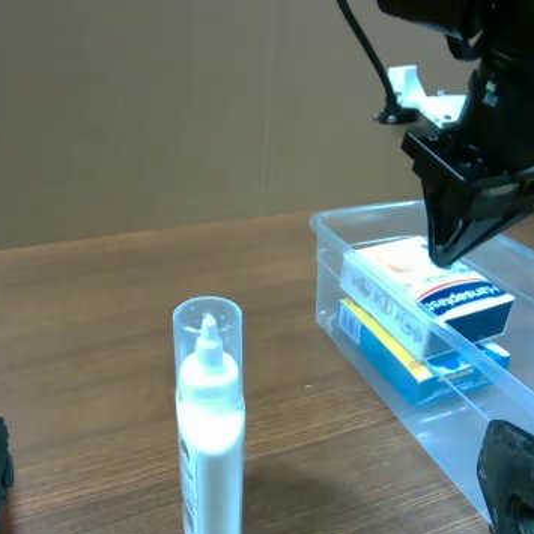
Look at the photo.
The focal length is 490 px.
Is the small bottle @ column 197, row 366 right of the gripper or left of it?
Left, that's it.

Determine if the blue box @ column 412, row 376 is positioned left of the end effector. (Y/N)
N.

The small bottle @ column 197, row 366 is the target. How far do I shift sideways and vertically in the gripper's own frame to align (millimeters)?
Move 19mm left and 46mm down.

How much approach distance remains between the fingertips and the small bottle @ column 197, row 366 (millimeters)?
86mm forward.

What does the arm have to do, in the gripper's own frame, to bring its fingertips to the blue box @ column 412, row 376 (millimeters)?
It's 106mm right, 127mm down and 182mm forward.

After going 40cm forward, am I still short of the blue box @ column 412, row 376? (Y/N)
N.

